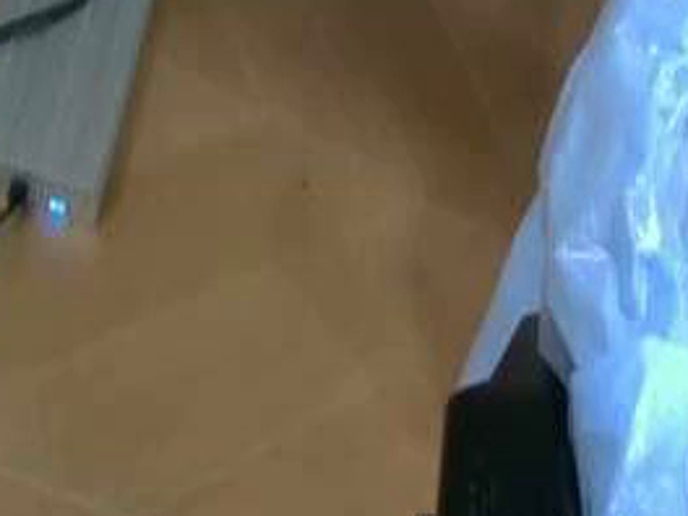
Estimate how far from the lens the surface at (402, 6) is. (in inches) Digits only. 45.4
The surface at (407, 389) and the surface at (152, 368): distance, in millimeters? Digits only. 266
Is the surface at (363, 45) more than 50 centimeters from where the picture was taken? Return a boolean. true
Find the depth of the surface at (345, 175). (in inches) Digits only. 40.7
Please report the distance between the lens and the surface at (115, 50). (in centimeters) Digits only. 97.6
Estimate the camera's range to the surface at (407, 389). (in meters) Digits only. 0.946
